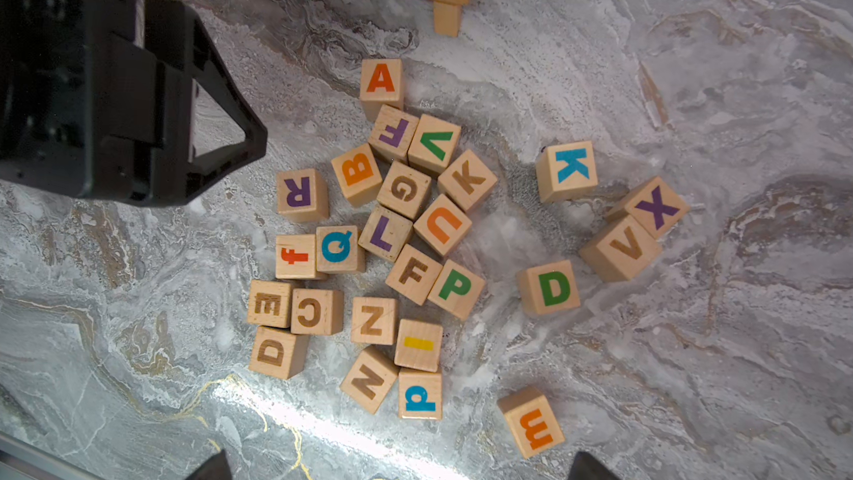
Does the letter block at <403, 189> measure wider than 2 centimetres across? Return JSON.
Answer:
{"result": true}
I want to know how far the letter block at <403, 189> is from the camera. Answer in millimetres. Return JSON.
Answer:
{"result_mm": 240}
